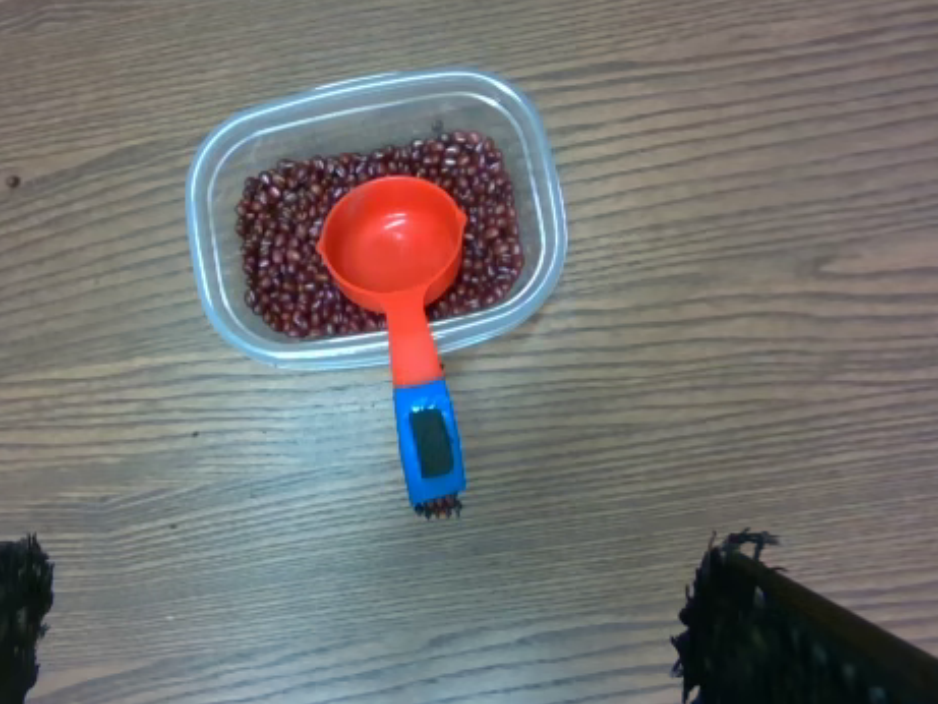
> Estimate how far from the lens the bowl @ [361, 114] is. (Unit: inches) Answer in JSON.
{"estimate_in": 11.6}
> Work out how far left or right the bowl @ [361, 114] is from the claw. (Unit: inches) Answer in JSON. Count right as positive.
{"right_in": -0.3}
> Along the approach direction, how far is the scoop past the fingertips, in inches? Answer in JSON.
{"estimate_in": 9.4}
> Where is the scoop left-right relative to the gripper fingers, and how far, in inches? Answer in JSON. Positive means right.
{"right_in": 0.3}
